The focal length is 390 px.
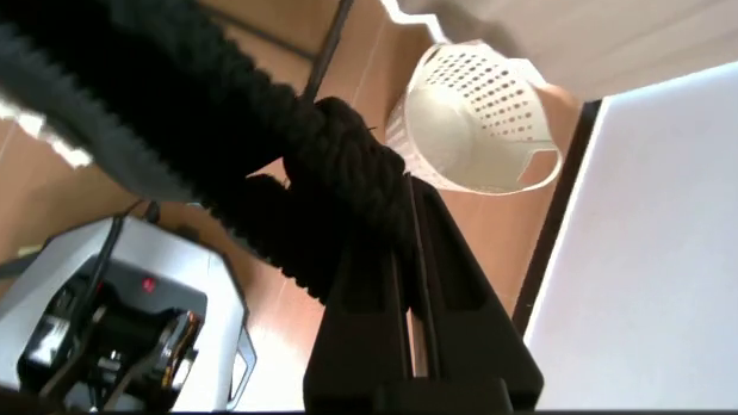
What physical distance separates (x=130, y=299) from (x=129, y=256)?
98 millimetres

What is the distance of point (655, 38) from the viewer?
1.001 m

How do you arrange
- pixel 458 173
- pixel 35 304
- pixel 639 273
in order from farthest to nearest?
pixel 458 173
pixel 639 273
pixel 35 304

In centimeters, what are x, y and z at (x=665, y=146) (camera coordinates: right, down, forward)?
(84.4, -17.5, 109.5)

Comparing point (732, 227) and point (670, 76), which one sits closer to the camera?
point (732, 227)

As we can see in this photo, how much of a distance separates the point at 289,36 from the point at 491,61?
608 mm

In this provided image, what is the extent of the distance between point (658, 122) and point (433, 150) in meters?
0.664

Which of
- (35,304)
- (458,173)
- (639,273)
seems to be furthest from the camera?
(458,173)

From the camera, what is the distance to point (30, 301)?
80.3 cm

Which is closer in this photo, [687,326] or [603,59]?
[687,326]

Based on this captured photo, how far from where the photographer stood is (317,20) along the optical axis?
3.974 ft

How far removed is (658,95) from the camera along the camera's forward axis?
3.841 feet

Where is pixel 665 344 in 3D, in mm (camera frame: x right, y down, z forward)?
(708, 325, 920)

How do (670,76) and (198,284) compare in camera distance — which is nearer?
(198,284)

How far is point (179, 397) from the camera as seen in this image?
0.887m

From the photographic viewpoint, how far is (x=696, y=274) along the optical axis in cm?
90.7

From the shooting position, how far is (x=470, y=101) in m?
1.263

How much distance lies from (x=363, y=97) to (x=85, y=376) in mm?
1010

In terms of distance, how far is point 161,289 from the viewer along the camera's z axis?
87.7 centimetres

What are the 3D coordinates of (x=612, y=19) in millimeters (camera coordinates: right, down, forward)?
(627, -484, 990)

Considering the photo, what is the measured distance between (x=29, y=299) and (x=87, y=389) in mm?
222

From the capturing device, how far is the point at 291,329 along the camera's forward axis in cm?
119.6

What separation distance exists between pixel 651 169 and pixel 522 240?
460 mm
